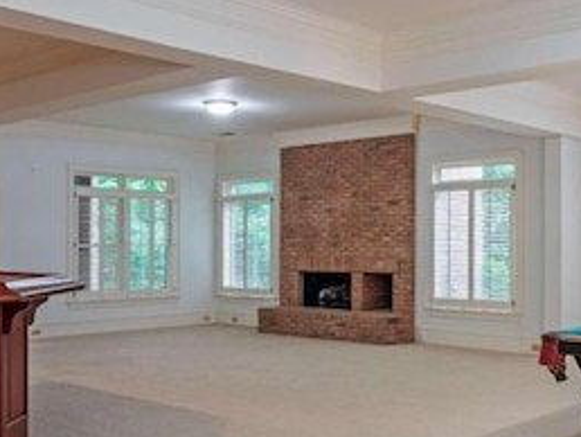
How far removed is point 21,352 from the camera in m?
5.21

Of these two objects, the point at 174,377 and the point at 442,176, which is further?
the point at 442,176

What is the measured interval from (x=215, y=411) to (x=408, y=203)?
4974 millimetres

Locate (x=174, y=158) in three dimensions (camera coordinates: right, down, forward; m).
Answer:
(-1.64, -0.86, 12.42)

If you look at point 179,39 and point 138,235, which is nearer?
point 179,39

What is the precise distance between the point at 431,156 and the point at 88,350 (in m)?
4.58

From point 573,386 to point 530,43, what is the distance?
9.87ft

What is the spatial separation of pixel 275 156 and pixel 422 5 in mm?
6569

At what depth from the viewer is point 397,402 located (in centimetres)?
632

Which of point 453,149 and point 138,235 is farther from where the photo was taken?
point 138,235

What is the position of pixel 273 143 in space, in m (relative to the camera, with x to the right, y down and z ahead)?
(-0.20, -1.07, 11.98)

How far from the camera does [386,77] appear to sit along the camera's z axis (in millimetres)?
6468

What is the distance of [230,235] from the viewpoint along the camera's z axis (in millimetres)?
12686

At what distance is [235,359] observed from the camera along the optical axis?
28.8 feet

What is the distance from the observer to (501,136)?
945 centimetres

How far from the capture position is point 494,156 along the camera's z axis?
31.1 ft

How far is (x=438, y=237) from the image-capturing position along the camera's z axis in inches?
396

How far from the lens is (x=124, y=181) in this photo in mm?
11907

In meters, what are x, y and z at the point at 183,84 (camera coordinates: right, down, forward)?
(-0.77, -0.99, 6.34)

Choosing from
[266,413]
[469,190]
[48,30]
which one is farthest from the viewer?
[469,190]

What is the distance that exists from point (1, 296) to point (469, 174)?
6.60 metres

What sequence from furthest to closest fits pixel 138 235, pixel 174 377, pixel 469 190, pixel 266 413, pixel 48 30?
pixel 138 235 → pixel 469 190 → pixel 174 377 → pixel 266 413 → pixel 48 30

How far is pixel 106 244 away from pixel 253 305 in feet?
7.35
